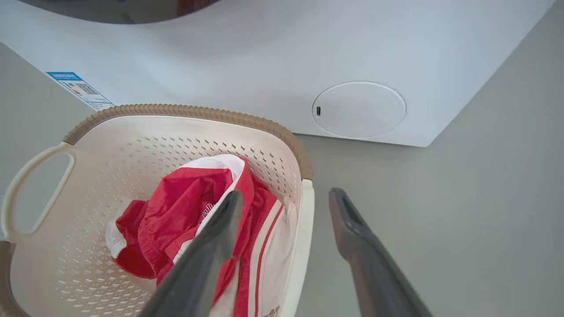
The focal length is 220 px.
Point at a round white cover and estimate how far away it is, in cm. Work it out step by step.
Position in the image: (358, 110)
Endpoints: (312, 110), (406, 110)
Size in pixels = 406 − 312 = 94 px
True size ≈ 11.1 cm
Depth = focal length × true size / size in pixels = 220 × 11.1 / 94 = 26.0 cm
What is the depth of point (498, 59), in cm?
16.6
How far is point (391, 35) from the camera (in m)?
0.170
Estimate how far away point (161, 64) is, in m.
0.258
